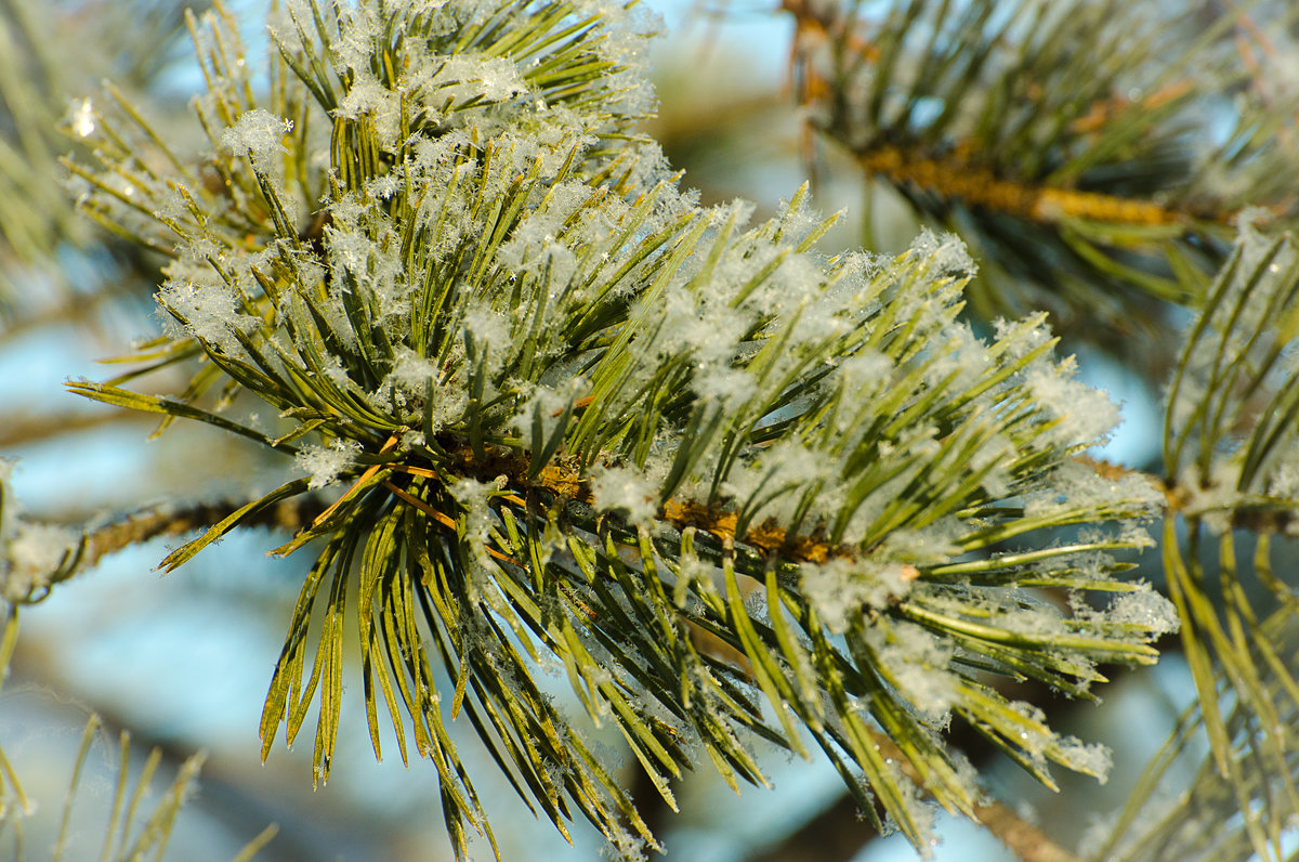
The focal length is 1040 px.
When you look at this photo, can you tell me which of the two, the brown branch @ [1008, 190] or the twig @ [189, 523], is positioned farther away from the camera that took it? The brown branch.
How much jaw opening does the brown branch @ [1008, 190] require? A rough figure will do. 6 millimeters.
